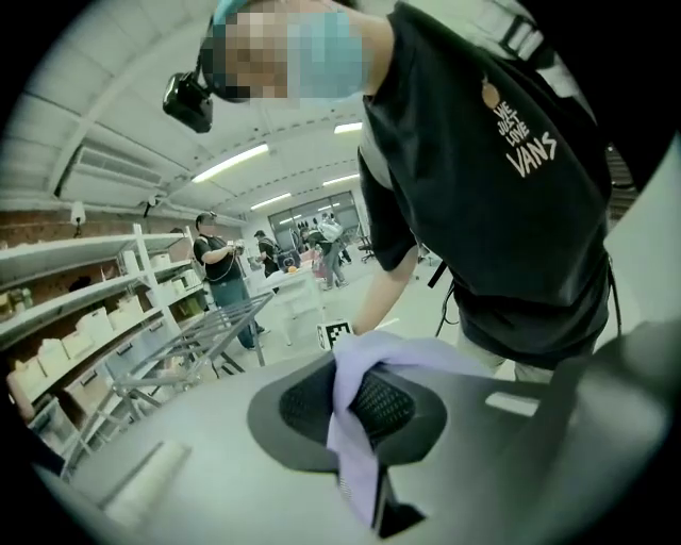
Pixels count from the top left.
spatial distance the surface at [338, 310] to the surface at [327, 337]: 6.6 ft
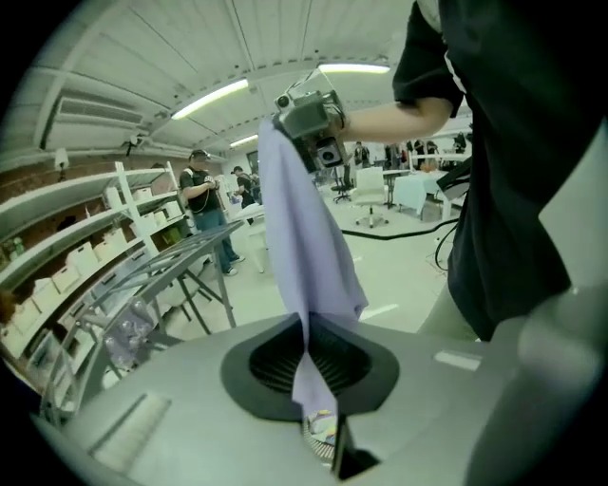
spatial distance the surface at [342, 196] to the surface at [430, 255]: 11.0 ft
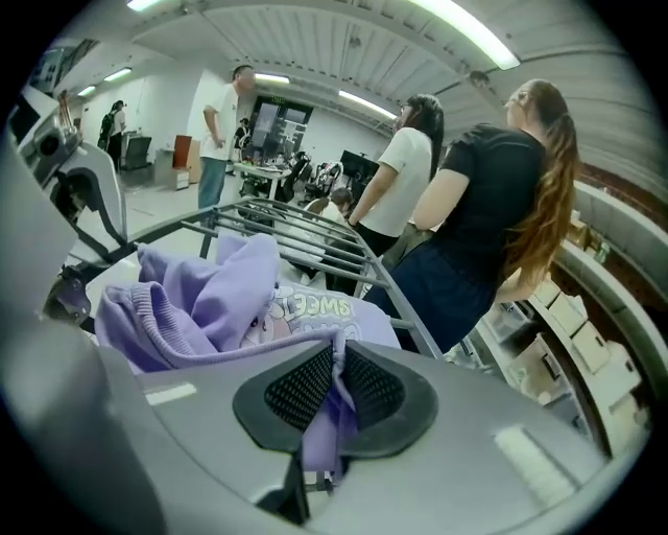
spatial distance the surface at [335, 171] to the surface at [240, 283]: 12.1 ft
